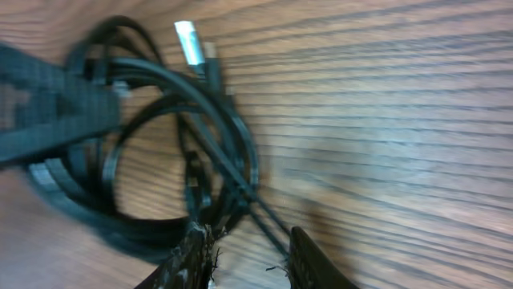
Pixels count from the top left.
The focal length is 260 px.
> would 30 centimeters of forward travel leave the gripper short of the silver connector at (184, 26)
nope
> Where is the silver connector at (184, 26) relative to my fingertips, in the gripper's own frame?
left: 49 millimeters, up: 70 millimeters, forward: 125 millimeters
